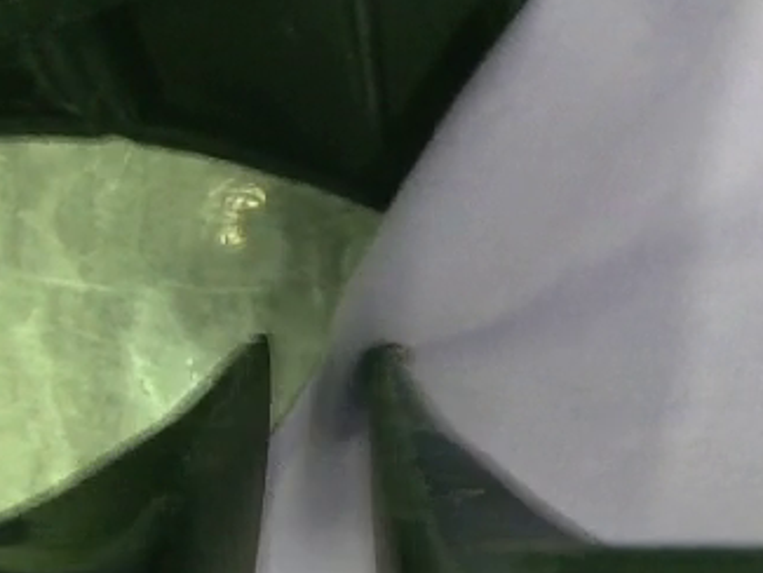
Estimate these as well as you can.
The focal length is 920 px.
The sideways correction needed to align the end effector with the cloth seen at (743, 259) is 8.1 cm right.
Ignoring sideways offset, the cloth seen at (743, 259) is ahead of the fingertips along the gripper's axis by 3.4 cm.
